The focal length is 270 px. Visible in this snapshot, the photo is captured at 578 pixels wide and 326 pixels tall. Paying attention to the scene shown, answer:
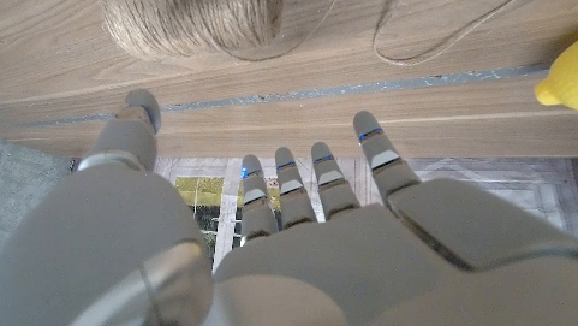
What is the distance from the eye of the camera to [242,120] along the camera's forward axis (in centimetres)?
44.1

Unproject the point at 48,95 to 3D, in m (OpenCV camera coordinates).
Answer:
(-0.403, -0.104, 0.390)

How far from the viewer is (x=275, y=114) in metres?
0.412

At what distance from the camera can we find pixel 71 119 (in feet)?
1.584

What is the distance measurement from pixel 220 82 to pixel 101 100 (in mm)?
230

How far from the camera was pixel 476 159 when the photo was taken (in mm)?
539

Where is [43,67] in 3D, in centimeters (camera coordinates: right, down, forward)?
(-33.3, -11.9, 31.5)

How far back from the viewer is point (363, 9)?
225 millimetres

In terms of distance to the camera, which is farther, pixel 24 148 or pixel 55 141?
pixel 24 148

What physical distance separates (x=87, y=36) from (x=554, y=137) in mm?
612

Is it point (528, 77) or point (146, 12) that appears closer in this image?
point (146, 12)

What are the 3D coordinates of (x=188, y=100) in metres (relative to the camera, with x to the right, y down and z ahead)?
(-0.153, -0.087, 0.384)

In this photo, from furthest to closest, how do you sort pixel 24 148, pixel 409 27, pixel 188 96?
pixel 24 148
pixel 188 96
pixel 409 27

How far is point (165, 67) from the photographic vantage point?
0.307 m

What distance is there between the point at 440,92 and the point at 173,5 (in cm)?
30.3

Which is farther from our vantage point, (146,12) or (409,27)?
(409,27)

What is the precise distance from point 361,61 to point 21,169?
1.027 metres

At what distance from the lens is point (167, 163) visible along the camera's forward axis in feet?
2.357

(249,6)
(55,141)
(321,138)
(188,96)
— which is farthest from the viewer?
(55,141)

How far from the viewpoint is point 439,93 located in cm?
33.8

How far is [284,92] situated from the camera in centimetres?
34.9

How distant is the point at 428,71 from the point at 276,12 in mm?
195

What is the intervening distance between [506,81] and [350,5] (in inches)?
7.73
